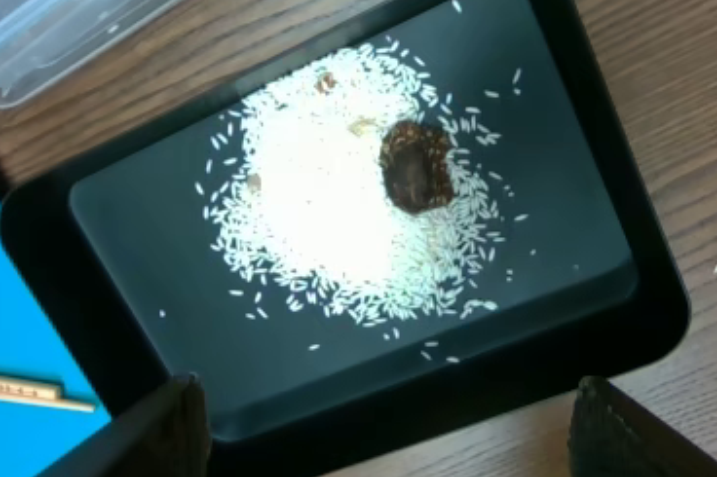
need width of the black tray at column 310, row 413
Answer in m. 0.197 m
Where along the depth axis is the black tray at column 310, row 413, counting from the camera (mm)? 343 mm
